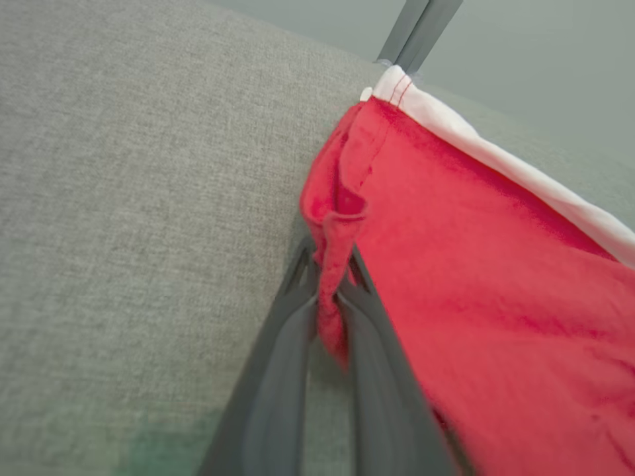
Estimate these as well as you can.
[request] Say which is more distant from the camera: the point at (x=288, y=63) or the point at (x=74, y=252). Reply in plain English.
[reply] The farther one is the point at (x=288, y=63).
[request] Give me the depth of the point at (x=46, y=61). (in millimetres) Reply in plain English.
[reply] I'd estimate 138 millimetres.
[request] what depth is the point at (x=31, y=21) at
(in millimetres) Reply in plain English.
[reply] 151 millimetres.
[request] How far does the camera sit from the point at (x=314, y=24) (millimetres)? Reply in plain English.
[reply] I'd say 454 millimetres.
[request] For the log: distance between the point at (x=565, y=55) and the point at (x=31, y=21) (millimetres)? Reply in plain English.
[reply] The distance is about 647 millimetres.
